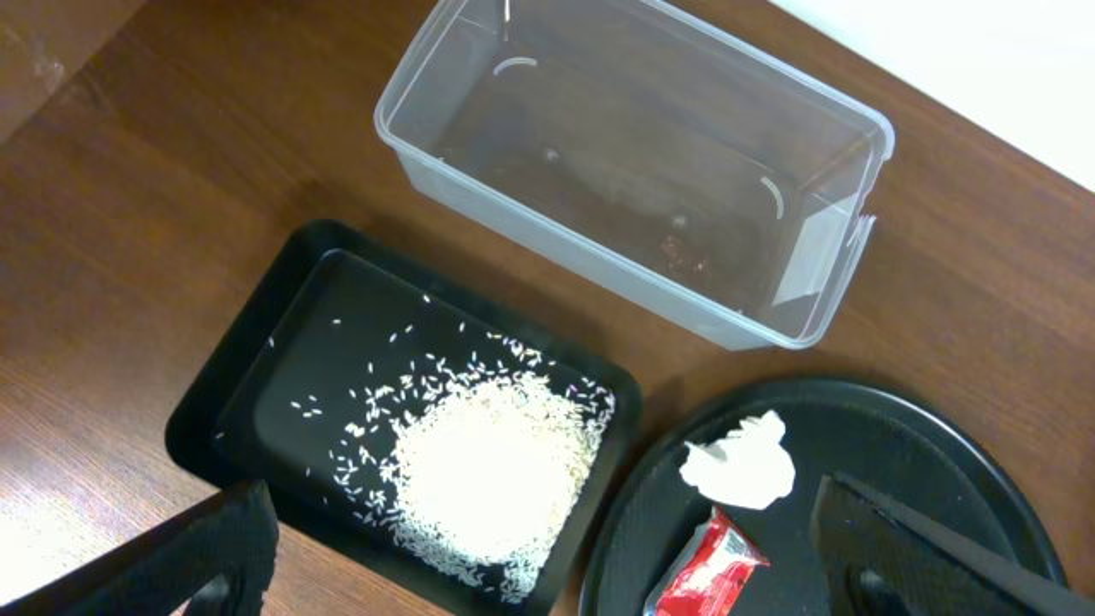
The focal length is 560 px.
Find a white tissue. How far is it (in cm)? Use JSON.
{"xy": [739, 469], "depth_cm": 38.1}
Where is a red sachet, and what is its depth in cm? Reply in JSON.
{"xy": [702, 584], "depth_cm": 38.3}
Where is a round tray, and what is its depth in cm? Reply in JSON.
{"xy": [868, 435], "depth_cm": 43.2}
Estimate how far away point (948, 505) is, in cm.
42.7
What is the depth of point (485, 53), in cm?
45.3
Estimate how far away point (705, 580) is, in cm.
38.4
